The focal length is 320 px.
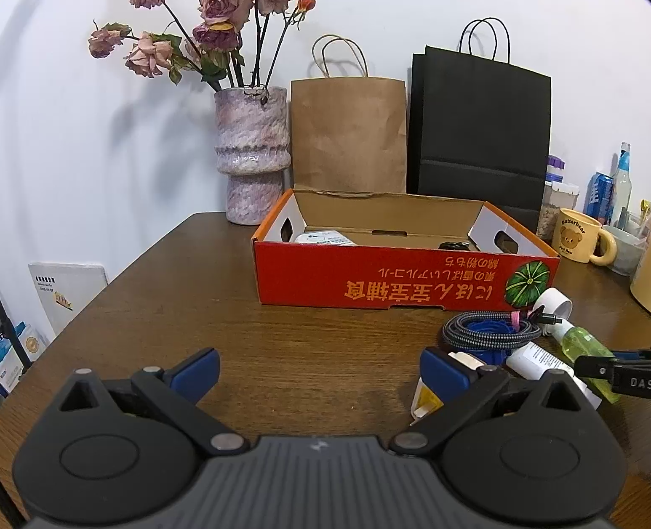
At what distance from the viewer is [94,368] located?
0.21 m

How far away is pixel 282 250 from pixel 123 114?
0.60 m

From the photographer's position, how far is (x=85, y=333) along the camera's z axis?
252mm

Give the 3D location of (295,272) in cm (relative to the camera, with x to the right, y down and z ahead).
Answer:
(-2.8, 0.7, 29.4)

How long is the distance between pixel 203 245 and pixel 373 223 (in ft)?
0.89

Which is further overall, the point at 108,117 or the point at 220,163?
the point at 108,117

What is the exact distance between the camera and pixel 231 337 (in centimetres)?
26.8

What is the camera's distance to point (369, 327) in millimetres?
286

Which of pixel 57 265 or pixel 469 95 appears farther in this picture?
pixel 57 265

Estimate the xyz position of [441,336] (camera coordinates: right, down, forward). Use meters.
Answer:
(0.102, 0.062, 0.256)

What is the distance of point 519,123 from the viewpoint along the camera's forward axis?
42.8 cm

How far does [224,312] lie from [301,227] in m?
0.21

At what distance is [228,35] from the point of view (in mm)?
333

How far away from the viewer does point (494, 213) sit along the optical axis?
43.5 cm

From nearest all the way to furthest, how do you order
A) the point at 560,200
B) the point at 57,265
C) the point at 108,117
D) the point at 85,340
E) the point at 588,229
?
the point at 85,340 → the point at 588,229 → the point at 560,200 → the point at 108,117 → the point at 57,265

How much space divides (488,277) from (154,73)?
0.50m

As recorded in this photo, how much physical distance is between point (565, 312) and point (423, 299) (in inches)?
6.49

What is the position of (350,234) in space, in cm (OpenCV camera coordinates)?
(3.9, -4.8, 49.9)

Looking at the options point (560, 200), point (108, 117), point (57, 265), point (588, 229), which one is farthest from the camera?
point (57, 265)

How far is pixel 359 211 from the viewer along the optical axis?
497 mm

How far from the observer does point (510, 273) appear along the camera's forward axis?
28.2 centimetres

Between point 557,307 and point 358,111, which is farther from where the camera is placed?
point 358,111

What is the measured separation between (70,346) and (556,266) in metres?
0.52
